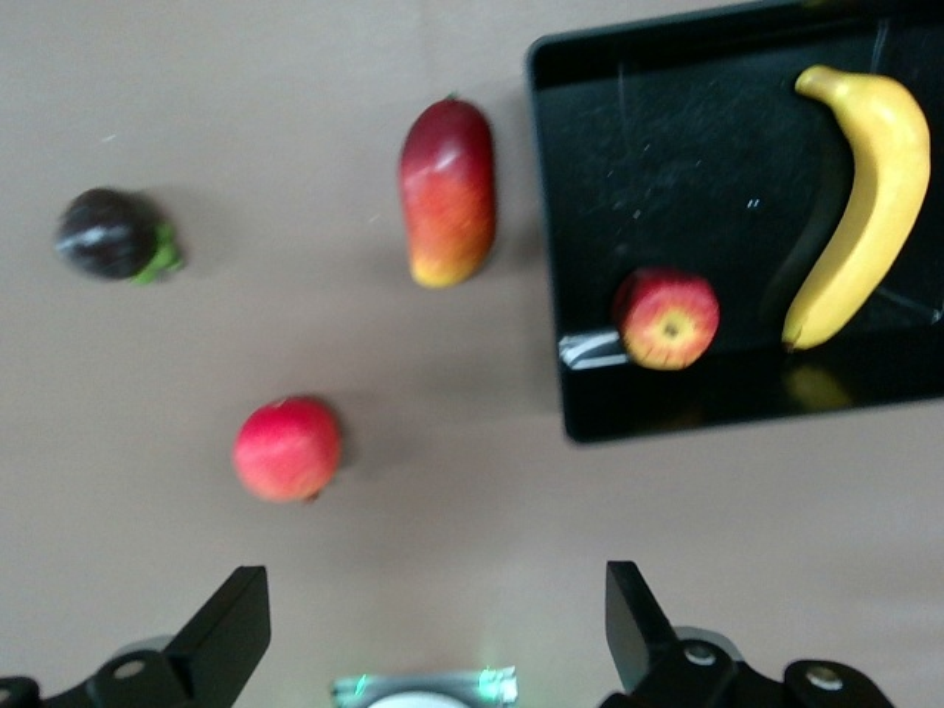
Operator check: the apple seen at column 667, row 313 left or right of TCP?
Right.
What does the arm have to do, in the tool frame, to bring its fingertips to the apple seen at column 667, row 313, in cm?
Right 13.5 cm, then up 7.4 cm, then forward 21.8 cm.
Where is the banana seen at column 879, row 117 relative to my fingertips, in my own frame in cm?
Right 26.6 cm, then up 19.9 cm, then forward 21.4 cm.
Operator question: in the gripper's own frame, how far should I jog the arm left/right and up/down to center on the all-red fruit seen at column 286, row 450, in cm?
Left 12.9 cm, then down 2.6 cm.
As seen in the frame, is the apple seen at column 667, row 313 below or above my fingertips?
Above.
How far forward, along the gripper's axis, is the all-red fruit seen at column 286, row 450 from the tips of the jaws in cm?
~25.3 cm.
